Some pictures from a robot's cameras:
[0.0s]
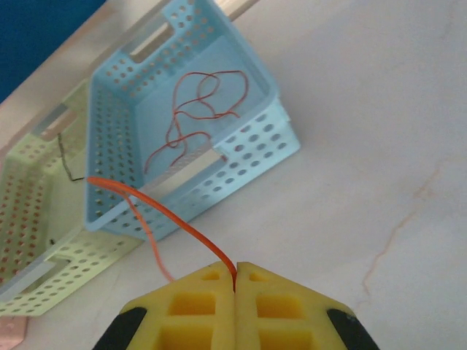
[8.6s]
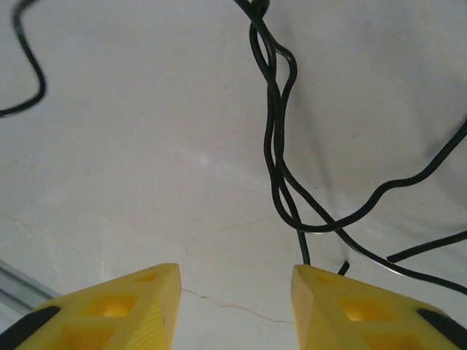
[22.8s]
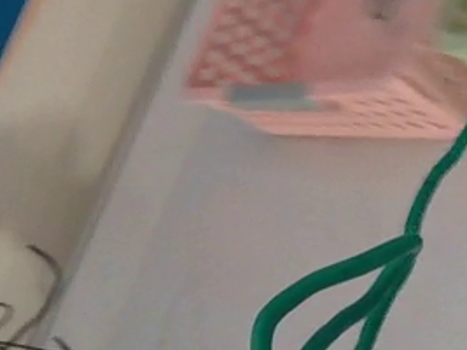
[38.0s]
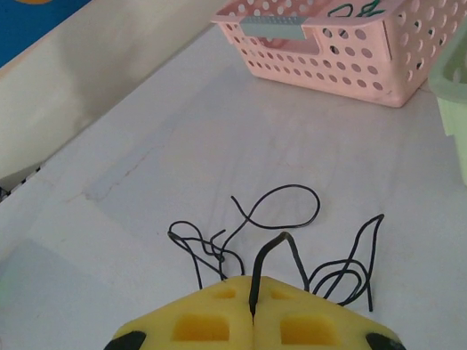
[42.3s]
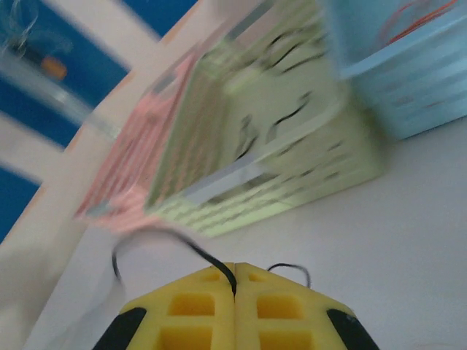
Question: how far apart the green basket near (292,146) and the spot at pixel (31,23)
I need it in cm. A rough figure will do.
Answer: 73 cm

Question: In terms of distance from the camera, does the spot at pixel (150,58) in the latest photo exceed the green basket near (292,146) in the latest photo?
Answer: yes

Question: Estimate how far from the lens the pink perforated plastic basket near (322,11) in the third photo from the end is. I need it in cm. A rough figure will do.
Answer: 55 cm

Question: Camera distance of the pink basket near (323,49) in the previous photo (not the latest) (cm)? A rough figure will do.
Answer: 26 cm

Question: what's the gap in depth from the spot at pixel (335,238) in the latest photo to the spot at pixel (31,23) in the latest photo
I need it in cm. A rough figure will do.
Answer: 42 cm

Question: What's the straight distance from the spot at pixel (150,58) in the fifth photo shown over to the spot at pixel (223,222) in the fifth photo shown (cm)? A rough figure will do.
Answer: 49 cm

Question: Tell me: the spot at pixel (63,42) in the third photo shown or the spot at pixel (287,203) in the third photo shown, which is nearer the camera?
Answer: the spot at pixel (287,203) in the third photo shown

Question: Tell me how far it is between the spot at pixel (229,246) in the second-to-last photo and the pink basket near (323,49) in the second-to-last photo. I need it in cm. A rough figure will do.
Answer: 17 cm

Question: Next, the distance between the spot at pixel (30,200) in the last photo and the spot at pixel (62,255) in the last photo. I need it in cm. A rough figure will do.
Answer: 16 cm

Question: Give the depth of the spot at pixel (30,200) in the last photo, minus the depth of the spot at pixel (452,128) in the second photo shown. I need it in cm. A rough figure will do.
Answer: 61 cm

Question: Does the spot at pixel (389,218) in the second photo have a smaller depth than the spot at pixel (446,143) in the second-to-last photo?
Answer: yes

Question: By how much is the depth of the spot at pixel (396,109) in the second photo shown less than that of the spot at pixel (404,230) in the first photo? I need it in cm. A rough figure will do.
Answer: 10 cm

